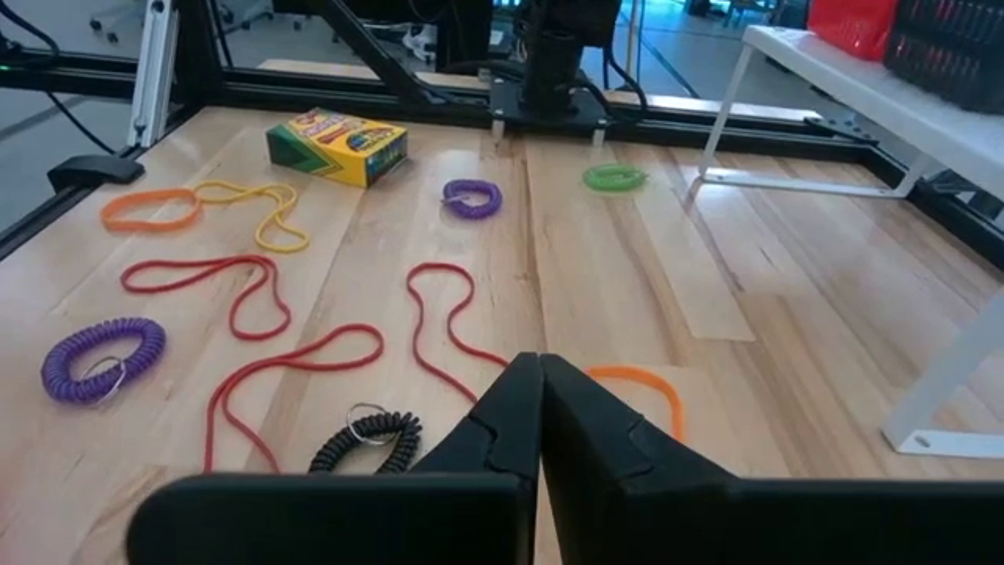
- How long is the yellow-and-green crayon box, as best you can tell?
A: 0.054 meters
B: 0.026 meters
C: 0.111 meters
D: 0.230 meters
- C
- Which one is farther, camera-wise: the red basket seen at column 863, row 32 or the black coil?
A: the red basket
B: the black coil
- A
